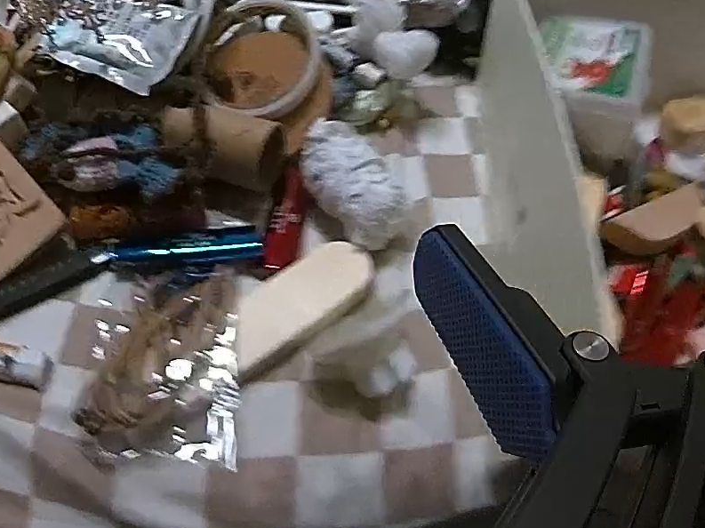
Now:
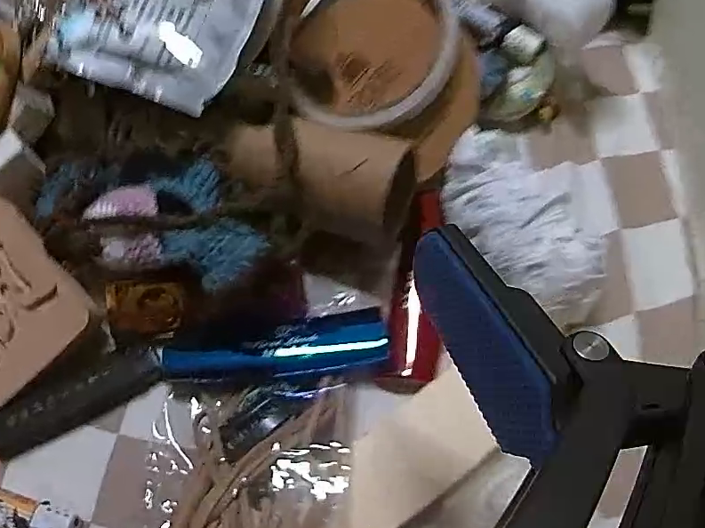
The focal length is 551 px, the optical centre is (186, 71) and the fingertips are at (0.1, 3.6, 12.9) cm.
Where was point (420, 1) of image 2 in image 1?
[297, 40]
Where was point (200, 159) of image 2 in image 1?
[143, 124]
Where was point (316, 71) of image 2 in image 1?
[222, 79]
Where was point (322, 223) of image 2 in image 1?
[218, 169]
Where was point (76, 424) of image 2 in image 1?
[47, 296]
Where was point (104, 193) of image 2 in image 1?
[77, 141]
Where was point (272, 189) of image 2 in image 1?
[188, 144]
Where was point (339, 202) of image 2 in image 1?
[229, 153]
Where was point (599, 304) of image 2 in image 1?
[408, 228]
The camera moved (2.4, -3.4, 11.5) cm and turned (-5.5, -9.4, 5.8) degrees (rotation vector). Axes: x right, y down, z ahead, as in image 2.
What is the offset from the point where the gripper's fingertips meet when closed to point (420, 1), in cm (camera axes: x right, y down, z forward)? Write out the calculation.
In image 1: (297, 40)
Lens distortion: too large to triangulate
Depth by eye ≈ 22.7 cm
Right of the camera ≈ 10.4 cm
Down from the camera ≈ -3.1 cm
Offset = (right, down, depth) − fingertips = (10.4, -3.1, 22.7) − (0.1, 3.6, 12.9) = (10.3, -6.7, 9.8) cm
Between the fingers? no
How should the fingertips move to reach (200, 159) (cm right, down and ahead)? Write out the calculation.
In image 1: (143, 124)
Lens distortion: small
Corrected for the turn = (143, 124) rotated by (5.5, 9.4, -5.8) degrees = (236, 70)
Shift in y = 70 − 159 = -89 px
Pixels from centre = 70 − 71 = -1 px
Depth = (focal length × move down − pixels from centre × move ahead) ÷ shift = (551 × (-3.4) − (-1) × 11.5) ÷ (-89) = (-1873.4 − (-11.5)) ÷ (-89) = -1861.9 ÷ (-89) = 20.9 cm
Right of the camera = (x − centre x) × depth ÷ focal length = (200 − 186) × 20.9 ÷ 551 = 0.5 cm
Down from the camera = (y − centre y) × depth ÷ focal length = (159 − 71) × 20.9 ÷ 551 = 3.3 cm
Offset = (right, down, depth) − fingertips = (0.5, 3.3, 20.9) − (0.1, 3.6, 12.9) = (0.4, -0.3, 8.0) cm
Between the fingers? no
